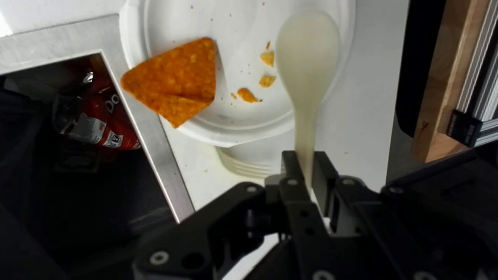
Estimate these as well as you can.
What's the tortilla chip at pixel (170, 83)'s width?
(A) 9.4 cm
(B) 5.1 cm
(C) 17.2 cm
B
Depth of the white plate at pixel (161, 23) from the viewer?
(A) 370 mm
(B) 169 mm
B
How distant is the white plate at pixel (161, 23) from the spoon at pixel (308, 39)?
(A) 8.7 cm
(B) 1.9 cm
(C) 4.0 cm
A
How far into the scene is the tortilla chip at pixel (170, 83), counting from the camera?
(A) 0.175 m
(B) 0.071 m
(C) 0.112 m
A
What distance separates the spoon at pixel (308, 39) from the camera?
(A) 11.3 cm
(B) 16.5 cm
B
